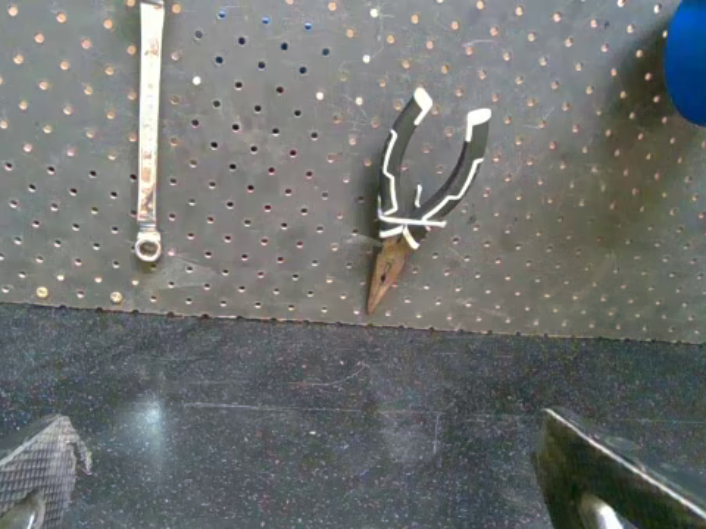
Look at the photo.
Query: How far to go forward till I'm level with the pegboard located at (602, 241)? Tell me briefly.
Result: The pegboard: 28.0 cm.
Query: How much distance separates the camera from the pliers? Answer in a sentence.
Result: I'd estimate 30.3 cm.
Query: side-to-side offset of the pegboard from fingertips
Tell me briefly.
Result: Maybe 22.1 cm right.
Query: Does the pliers lie left or right of the jaws? Answer in a sentence.
Result: Pretty sure it's right.
